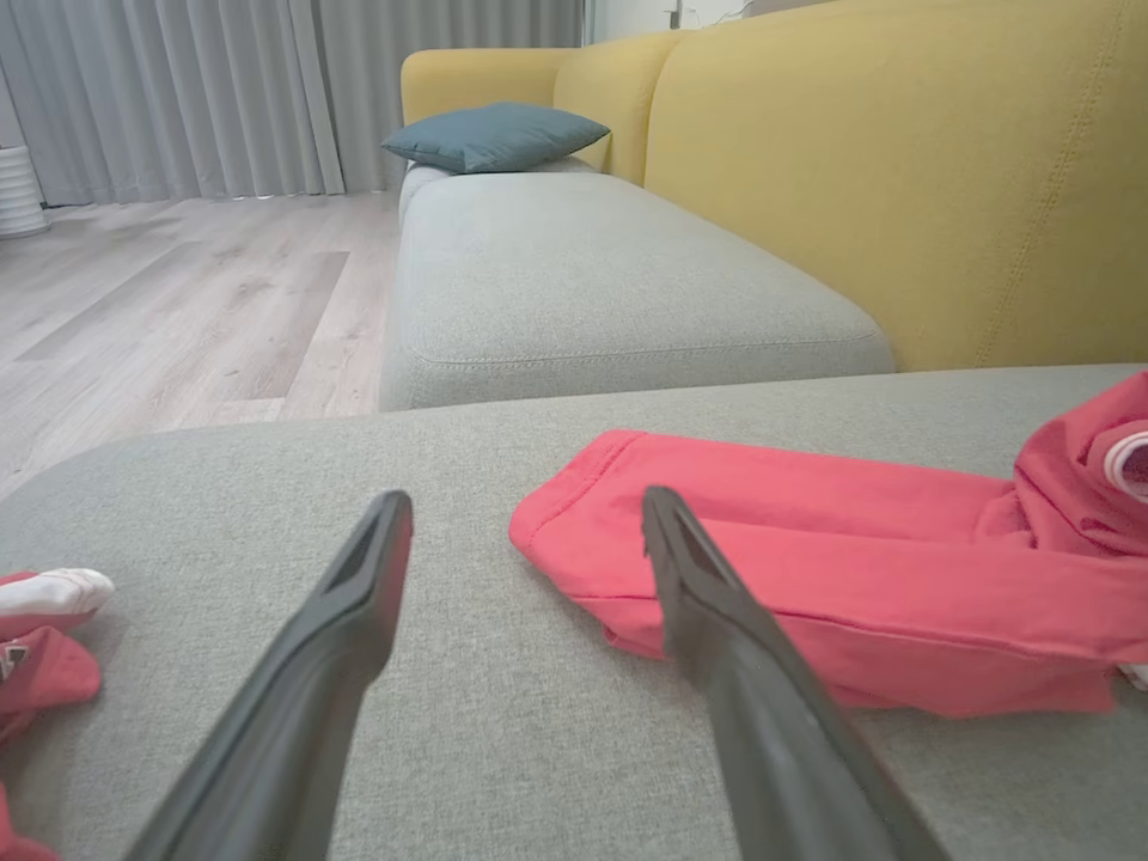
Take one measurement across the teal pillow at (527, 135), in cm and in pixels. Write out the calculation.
True span ≈ 64.6 cm
Endpoints: (385, 141), (607, 132)
Apparent span = √((607 − 385)² + (141 − 132)²) = 222 px
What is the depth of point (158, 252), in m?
2.28
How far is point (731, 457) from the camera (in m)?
0.29
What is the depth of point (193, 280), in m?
1.94
